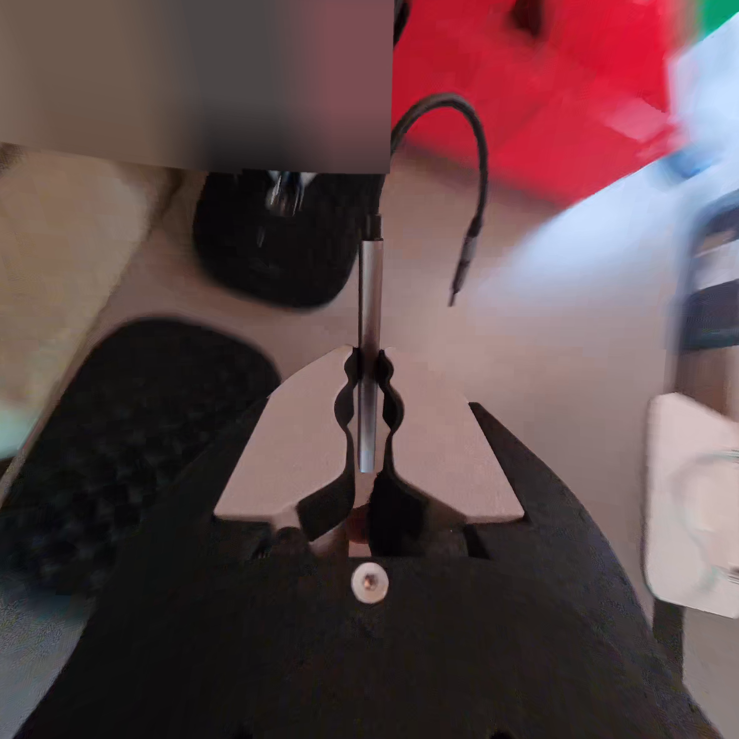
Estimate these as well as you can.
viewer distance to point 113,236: 0.22 m
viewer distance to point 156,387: 0.20 m
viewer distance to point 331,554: 0.23 m
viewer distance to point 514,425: 0.31 m
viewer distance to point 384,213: 0.30 m
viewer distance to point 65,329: 0.21 m
